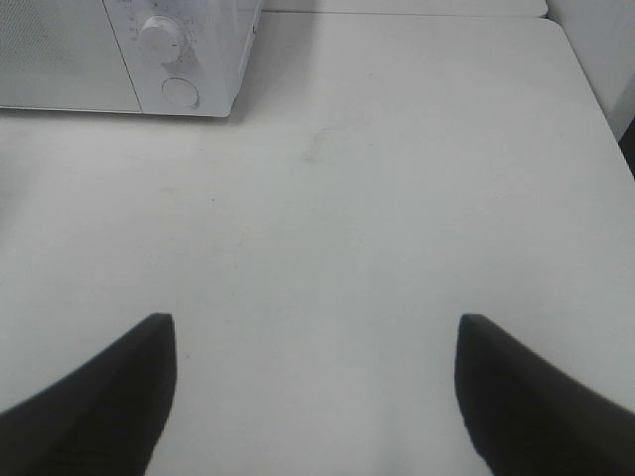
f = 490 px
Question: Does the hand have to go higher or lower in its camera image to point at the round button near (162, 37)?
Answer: up

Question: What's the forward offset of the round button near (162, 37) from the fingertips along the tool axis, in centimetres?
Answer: approx. 36.0 centimeters

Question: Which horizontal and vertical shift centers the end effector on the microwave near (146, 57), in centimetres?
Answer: left by 14.7 centimeters, then up by 4.8 centimeters

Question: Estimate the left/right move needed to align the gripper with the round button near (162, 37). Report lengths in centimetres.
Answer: left by 12.7 centimeters

